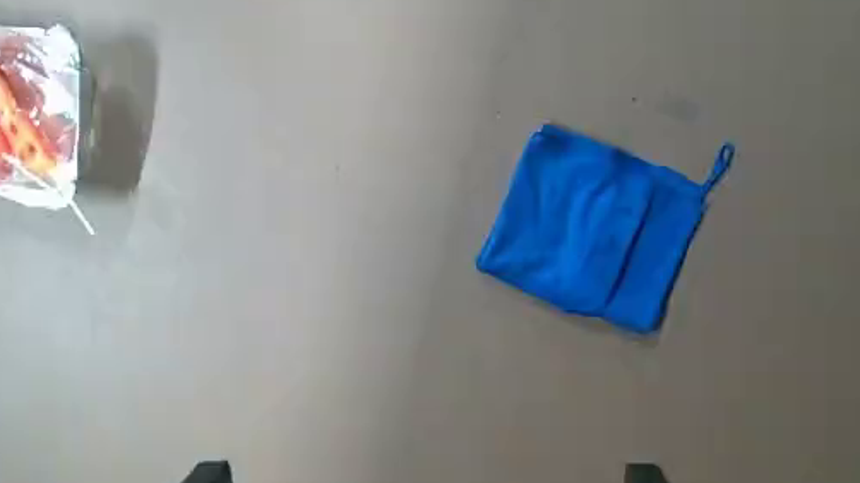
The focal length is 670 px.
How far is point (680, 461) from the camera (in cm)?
62.0
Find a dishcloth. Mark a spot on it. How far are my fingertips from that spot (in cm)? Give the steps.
Where the fingertips would meet: pixel (433, 469), depth ≈ 15.6 cm
Dishcloth: pixel (600, 230), depth ≈ 59.5 cm
Ahead = object depth − fingertip depth = 59.5 − 15.6 = 43.9 cm
Right of the fingertips ≈ 12.5 cm
Down from the fingertips ≈ -6.1 cm
Straight-line distance = √(ahead² + right² + down²) = √(43.9² + 12.5² + (-6.1)²) = 46.1 cm
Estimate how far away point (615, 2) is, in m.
0.589
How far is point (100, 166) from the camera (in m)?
0.617
